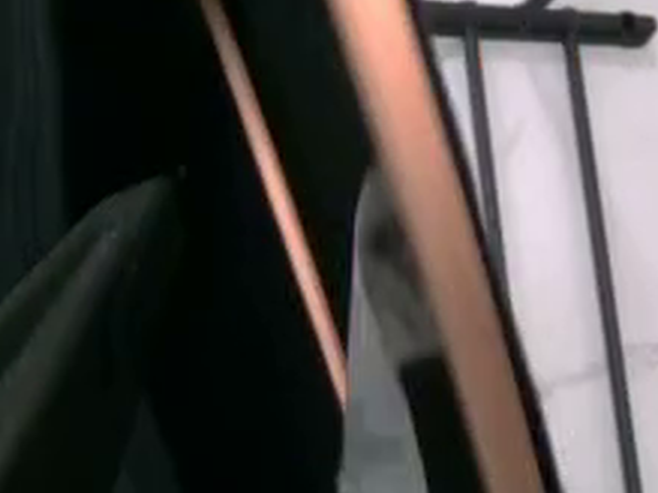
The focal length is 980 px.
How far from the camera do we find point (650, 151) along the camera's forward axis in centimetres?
123.8

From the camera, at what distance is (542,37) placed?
1220mm

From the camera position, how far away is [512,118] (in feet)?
3.92

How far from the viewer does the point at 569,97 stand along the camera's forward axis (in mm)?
1222

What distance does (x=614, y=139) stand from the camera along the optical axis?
122.7cm

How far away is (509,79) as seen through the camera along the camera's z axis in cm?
120.7
